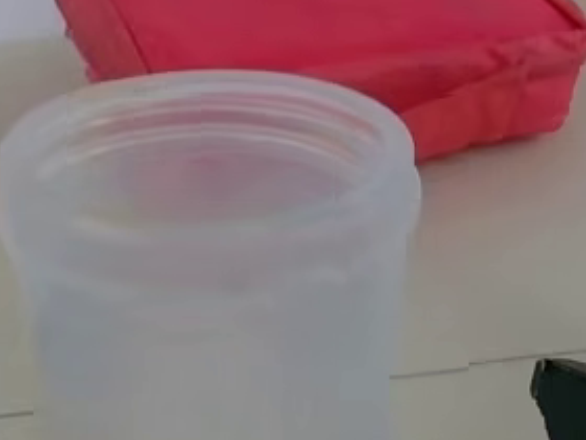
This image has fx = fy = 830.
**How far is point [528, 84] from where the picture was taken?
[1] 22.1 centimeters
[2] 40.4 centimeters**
2

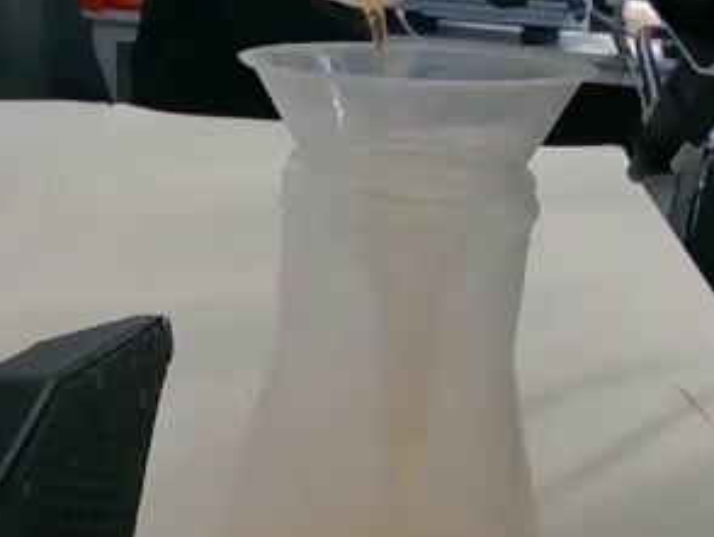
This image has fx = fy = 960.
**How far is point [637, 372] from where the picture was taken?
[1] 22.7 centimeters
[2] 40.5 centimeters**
2

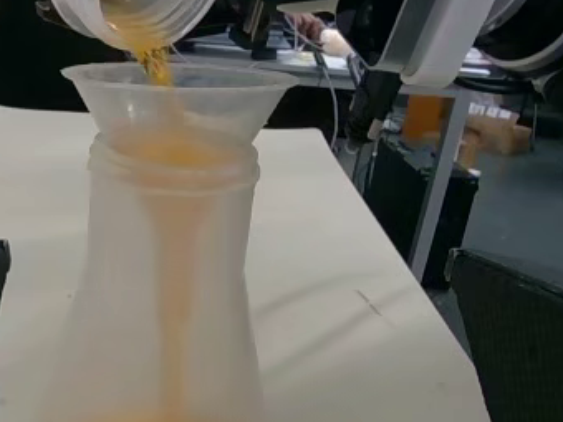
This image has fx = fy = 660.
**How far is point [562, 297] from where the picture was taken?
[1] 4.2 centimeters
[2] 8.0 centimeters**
2

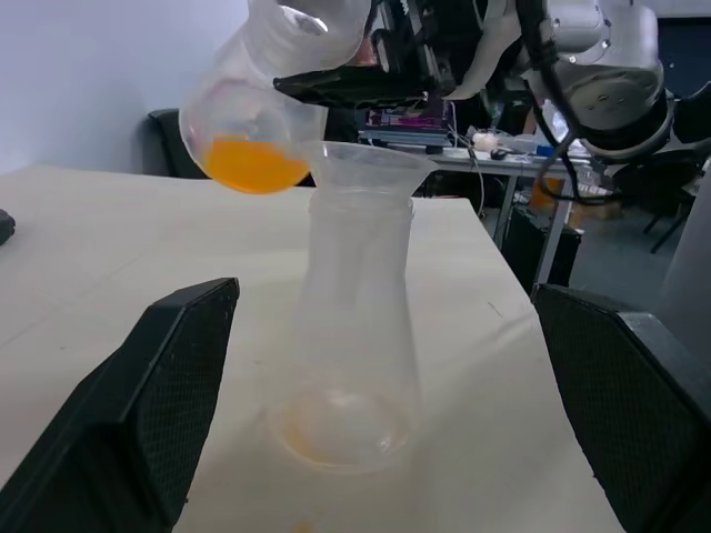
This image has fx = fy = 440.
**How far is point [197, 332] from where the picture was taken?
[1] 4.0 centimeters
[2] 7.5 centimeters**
2

